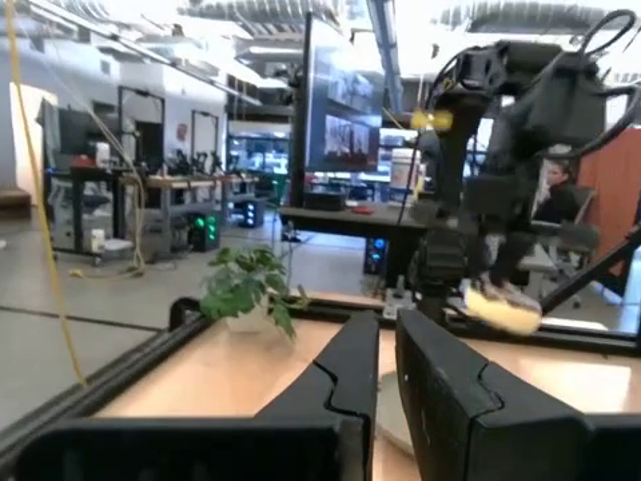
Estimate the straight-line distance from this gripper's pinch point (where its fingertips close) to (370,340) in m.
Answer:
0.025

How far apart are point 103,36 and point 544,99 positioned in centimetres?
526.5

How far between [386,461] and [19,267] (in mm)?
3913

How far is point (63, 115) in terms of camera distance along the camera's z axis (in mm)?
3653

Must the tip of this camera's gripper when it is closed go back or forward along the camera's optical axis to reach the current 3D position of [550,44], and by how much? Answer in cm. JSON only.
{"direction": "forward", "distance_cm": 30.5}

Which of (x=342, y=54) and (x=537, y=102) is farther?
(x=342, y=54)

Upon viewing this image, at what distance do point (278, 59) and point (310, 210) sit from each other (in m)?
4.255

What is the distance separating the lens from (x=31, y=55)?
170.27 inches

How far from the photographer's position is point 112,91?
4.644 meters

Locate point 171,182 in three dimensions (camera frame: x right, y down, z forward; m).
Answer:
(-1.323, -0.517, 3.925)

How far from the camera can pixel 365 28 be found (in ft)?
14.103

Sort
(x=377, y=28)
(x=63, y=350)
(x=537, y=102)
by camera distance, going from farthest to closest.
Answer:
(x=377, y=28), (x=63, y=350), (x=537, y=102)

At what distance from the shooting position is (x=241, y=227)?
4.878 m

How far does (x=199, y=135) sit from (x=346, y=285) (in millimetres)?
2862

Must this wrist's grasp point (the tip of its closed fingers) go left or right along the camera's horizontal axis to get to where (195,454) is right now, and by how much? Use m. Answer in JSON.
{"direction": "left", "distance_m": 0.026}

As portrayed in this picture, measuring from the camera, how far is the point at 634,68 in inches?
160.01

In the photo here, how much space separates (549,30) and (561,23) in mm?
112

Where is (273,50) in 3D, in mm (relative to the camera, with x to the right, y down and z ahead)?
(-532, -2148, 4918)

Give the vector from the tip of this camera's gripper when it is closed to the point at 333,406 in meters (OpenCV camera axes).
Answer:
(-0.014, 0.003, -0.049)

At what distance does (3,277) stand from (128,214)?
1.023 meters

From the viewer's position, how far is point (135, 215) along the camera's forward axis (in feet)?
12.665

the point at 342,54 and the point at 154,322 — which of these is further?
the point at 154,322

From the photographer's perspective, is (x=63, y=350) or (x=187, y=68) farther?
(x=187, y=68)

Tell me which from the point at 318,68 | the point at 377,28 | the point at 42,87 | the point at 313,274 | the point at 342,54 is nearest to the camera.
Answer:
the point at 318,68

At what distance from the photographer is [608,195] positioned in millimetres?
3230

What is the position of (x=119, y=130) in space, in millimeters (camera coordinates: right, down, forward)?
(-1884, -1034, 4150)

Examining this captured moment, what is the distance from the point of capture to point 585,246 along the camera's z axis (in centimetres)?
37.4
